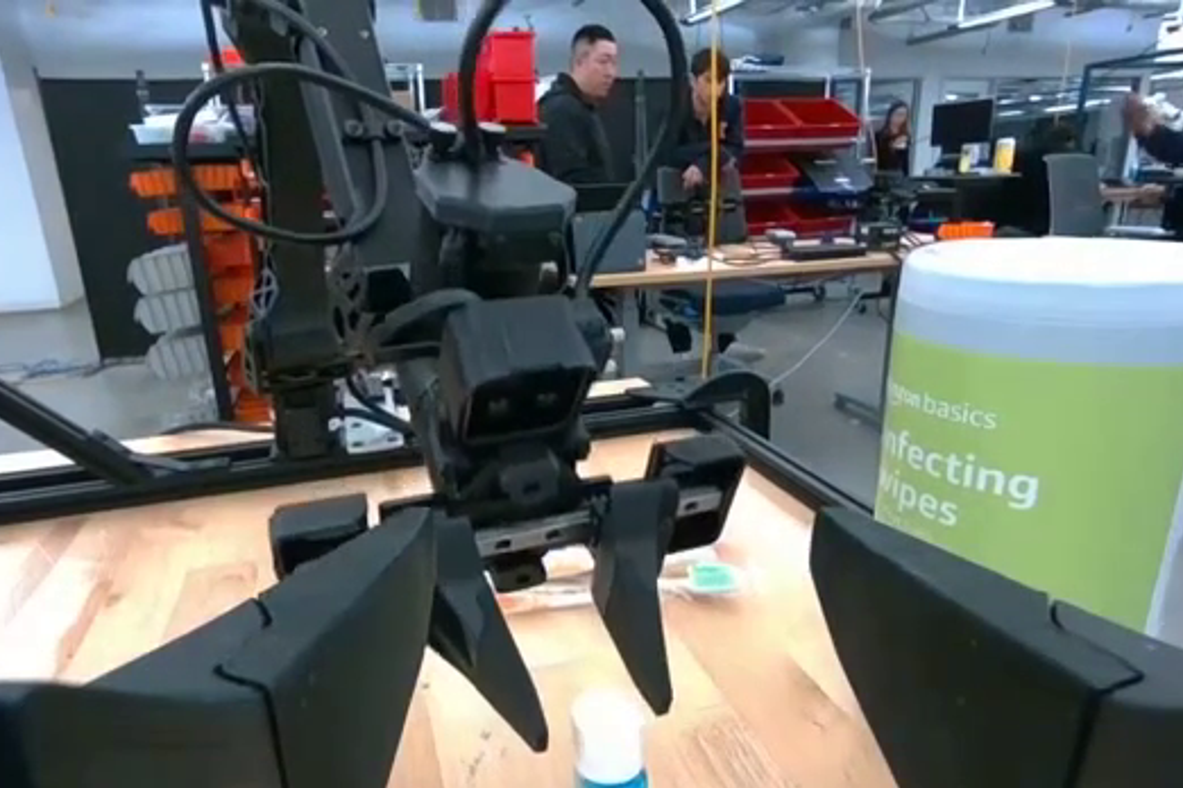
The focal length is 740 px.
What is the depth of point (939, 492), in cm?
27.6
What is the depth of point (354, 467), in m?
0.648
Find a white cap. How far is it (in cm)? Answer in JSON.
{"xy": [606, 714], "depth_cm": 22.7}
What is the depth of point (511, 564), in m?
0.297
